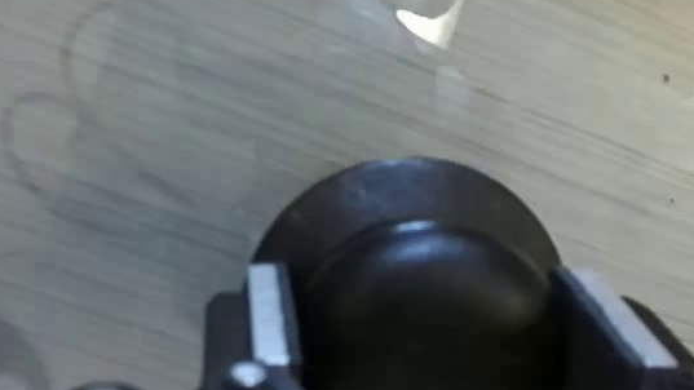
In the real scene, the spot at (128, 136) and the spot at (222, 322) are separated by 3.0 inches, point to point.
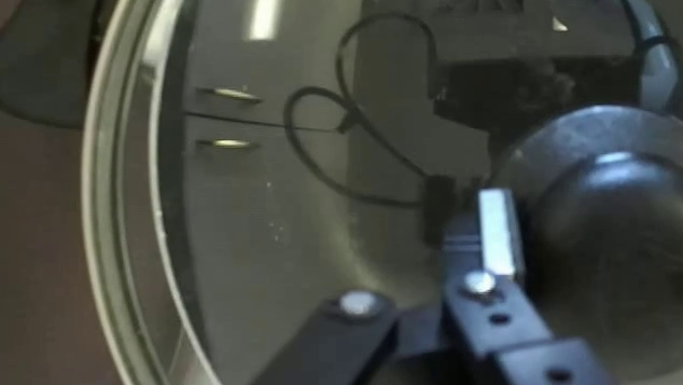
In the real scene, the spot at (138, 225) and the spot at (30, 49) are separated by 2.2 inches, point to point.
